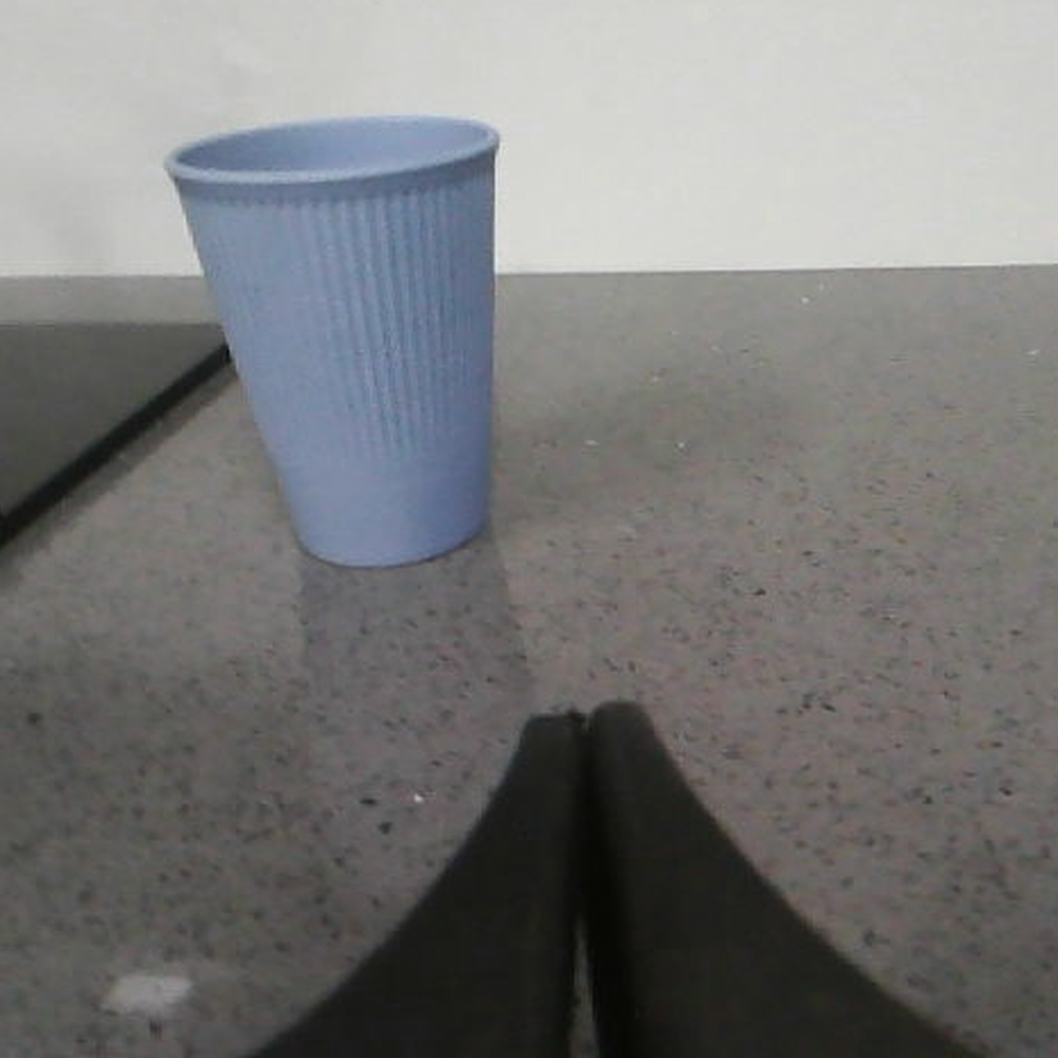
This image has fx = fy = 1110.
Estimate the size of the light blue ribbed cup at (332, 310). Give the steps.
Real size ~ 12.3 cm
Endpoints: (332, 121), (332, 559)
Apparent size = 559 - 121 = 438 px
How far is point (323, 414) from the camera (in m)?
0.278
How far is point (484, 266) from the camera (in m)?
0.283
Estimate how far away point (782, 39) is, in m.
0.509
